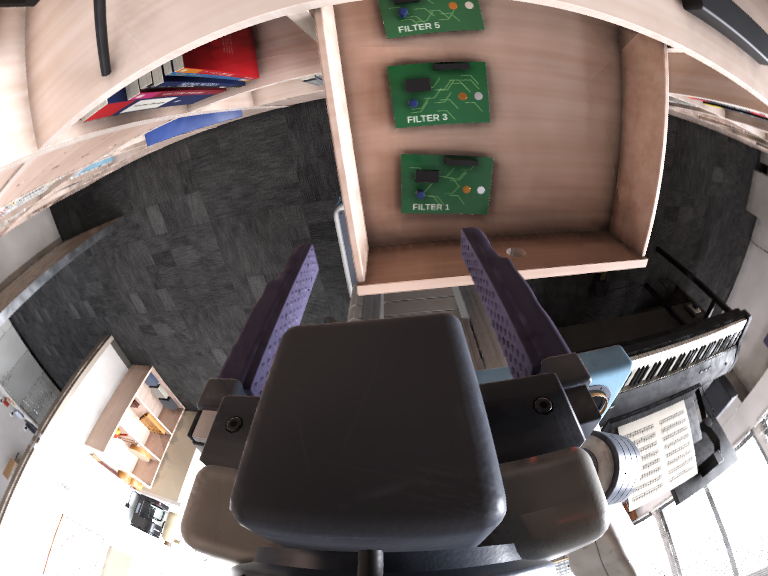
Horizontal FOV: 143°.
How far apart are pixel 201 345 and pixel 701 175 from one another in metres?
3.440

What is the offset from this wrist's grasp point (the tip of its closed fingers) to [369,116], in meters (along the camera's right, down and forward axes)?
(-0.016, -0.138, 0.088)

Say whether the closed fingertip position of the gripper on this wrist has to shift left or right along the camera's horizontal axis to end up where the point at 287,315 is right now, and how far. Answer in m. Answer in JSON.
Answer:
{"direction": "left", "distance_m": 0.040}

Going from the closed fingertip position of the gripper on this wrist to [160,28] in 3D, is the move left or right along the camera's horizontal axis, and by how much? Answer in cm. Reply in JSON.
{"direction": "left", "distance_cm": 16.8}

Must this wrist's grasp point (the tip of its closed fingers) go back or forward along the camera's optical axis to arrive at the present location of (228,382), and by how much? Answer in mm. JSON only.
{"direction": "back", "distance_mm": 88}

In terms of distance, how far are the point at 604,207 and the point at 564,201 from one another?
6.3 centimetres

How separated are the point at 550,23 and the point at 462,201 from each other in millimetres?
219

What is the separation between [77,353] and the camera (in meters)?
1.971

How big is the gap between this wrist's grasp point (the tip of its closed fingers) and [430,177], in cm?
14.3

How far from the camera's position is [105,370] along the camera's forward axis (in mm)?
1652

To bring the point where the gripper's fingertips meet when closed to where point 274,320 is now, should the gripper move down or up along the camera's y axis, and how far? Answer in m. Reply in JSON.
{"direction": "down", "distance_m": 0.034}

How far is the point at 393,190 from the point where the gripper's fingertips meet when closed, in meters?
0.150

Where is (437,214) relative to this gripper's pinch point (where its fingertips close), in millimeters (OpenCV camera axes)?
(54, -55, 143)

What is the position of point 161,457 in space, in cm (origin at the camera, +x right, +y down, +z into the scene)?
(-182.1, 138.7, 177.5)

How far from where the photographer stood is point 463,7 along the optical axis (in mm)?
186

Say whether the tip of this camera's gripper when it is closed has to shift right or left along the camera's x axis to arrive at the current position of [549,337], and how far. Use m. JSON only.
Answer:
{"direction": "right", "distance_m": 0.048}

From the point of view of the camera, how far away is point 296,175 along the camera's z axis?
1.214 metres

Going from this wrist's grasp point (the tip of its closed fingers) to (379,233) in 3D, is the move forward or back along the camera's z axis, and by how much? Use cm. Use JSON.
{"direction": "forward", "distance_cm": 15.5}

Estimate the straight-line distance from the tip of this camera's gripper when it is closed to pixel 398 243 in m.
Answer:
0.164

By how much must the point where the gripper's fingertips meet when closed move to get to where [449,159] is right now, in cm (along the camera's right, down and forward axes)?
(5.8, -9.7, 9.4)
